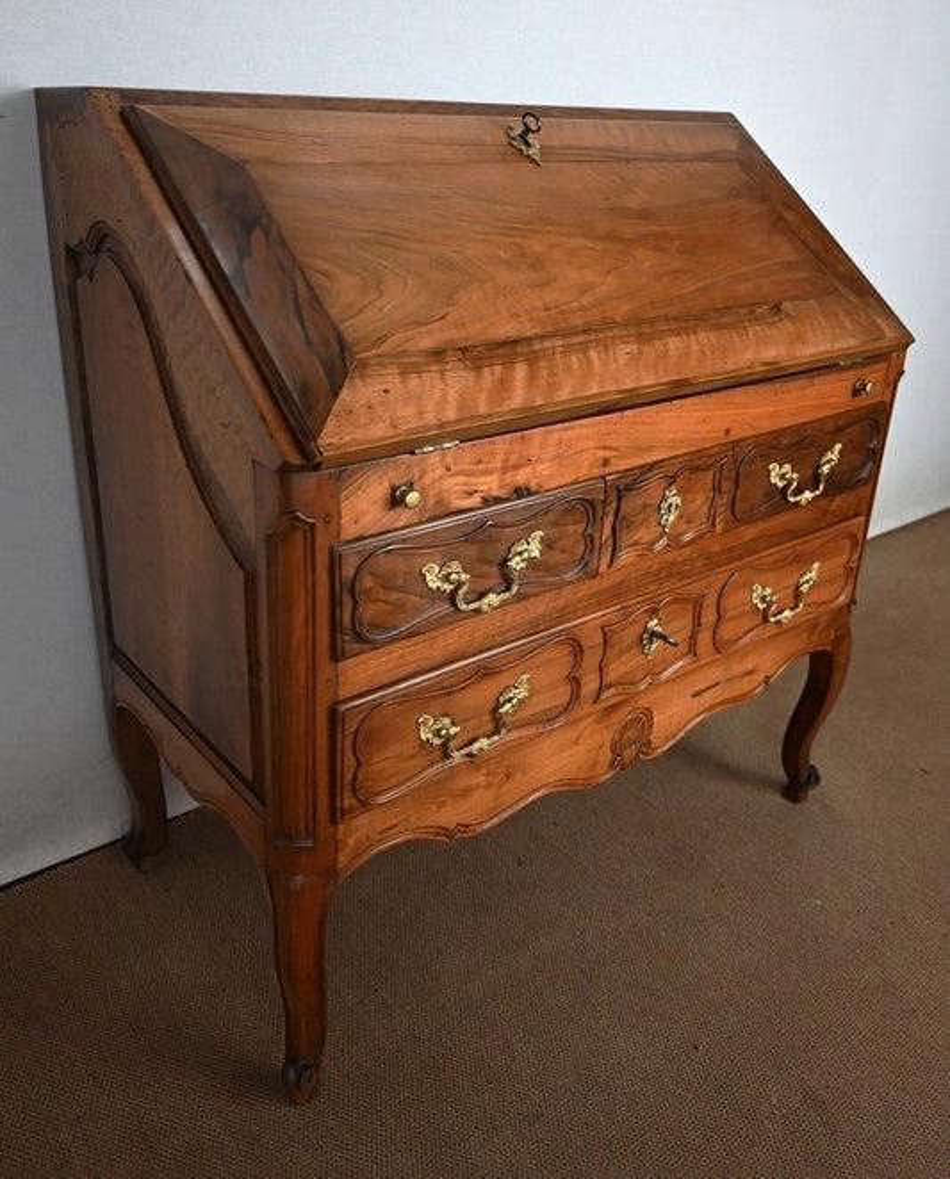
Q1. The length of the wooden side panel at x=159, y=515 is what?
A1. 68 centimeters.

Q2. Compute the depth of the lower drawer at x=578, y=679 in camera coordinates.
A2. 212 centimeters.

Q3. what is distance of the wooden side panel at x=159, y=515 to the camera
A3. 198 centimeters.

